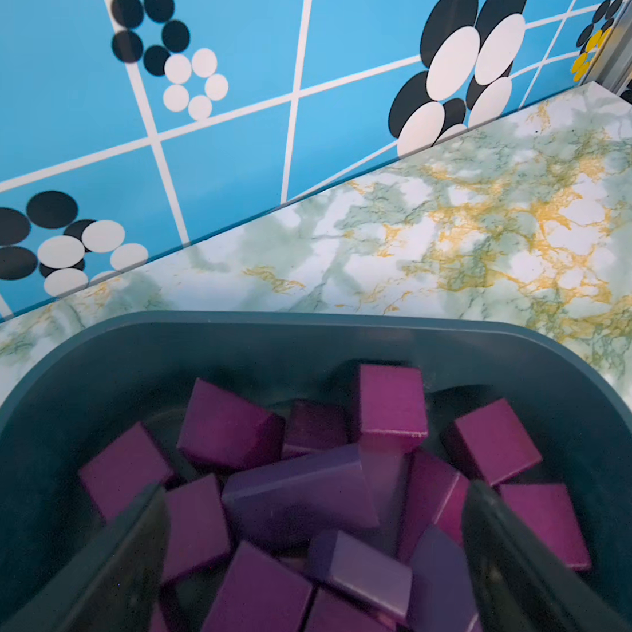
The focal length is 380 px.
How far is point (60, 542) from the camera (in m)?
0.16
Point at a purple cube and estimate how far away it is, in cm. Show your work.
Position in the image: (229, 437)
Edge pixels: (184, 417), (280, 450)
Apparent size = √((280 - 184)² + (450 - 417)²) = 102 px
True size ≈ 4.8 cm
Depth = focal length × true size / apparent size = 380 × 4.8 / 102 = 17.9 cm
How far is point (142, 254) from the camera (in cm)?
27.5
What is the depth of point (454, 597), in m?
0.13
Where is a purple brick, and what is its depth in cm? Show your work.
Position in the image: (298, 497)
Edge pixels: (228, 519), (368, 484)
Apparent size = √((368 - 228)² + (519 - 484)²) = 144 px
True size ≈ 5.9 cm
Depth = focal length × true size / apparent size = 380 × 5.9 / 144 = 15.6 cm
